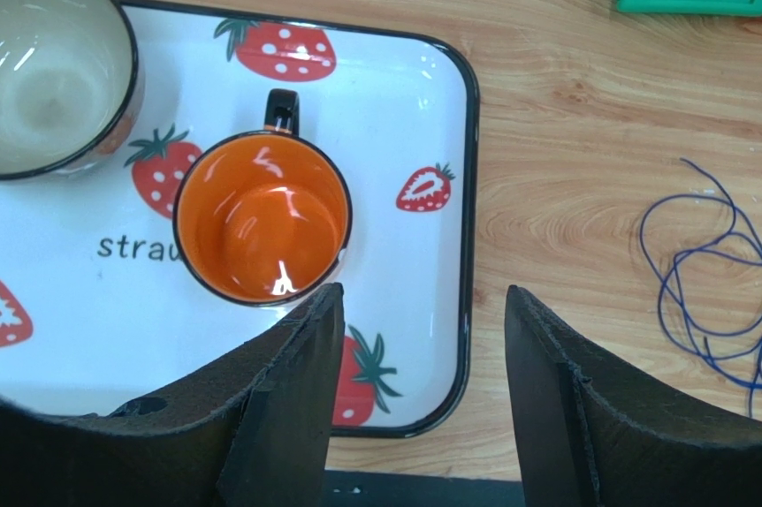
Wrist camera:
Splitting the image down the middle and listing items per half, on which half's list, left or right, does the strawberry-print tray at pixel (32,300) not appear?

Right

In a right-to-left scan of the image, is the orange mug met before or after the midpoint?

After

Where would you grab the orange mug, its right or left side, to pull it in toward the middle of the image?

Right

